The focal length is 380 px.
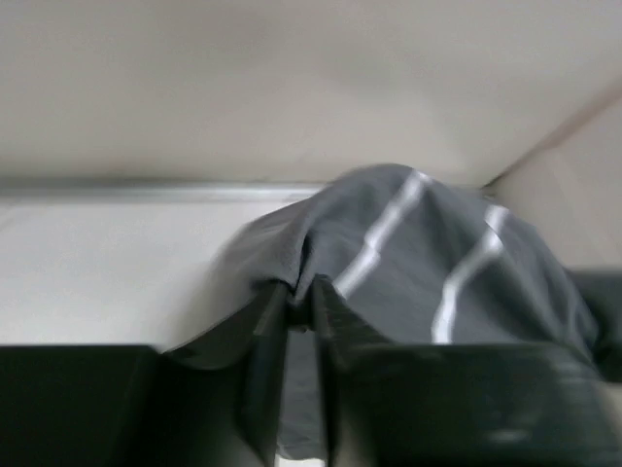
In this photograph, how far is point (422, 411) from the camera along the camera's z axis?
3.1 centimetres

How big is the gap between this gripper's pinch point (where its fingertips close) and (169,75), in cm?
35.7

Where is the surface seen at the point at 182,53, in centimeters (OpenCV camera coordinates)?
(-13.6, -19.1, 38.9)

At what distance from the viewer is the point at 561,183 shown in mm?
804

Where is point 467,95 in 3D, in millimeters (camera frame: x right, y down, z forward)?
(240, -223, 589)

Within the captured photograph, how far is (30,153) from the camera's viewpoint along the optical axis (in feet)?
1.488

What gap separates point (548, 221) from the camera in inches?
32.67

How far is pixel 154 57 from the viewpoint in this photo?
385 millimetres

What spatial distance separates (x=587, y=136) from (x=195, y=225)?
0.769 metres

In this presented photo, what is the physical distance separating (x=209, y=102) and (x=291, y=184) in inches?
8.96

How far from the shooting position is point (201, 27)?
0.369 m

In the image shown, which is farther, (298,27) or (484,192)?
(484,192)

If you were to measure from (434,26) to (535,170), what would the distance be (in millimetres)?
546

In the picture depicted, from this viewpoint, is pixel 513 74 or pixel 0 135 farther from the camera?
pixel 513 74

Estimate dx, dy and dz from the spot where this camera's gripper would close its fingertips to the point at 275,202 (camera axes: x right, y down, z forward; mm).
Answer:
(-57, -75, 476)

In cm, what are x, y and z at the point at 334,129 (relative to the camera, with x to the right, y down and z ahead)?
(3.2, -16.5, 57.7)

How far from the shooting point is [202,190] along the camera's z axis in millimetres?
579

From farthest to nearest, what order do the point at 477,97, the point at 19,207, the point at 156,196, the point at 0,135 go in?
the point at 477,97 > the point at 156,196 > the point at 19,207 > the point at 0,135

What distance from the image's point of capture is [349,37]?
42.8 centimetres

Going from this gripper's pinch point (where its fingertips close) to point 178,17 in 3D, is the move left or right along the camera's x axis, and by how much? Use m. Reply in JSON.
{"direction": "left", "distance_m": 0.122}

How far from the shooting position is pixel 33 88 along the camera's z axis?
379 millimetres

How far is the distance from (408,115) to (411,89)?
5.9 cm

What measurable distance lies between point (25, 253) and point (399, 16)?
20.07 inches

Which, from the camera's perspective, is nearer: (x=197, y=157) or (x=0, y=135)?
(x=0, y=135)

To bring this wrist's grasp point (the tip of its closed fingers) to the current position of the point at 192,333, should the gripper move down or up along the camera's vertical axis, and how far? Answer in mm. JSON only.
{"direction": "down", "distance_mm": 103}

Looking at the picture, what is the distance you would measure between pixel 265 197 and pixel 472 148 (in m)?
0.429

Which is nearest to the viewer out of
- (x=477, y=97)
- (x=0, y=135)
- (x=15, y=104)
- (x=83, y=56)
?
(x=83, y=56)
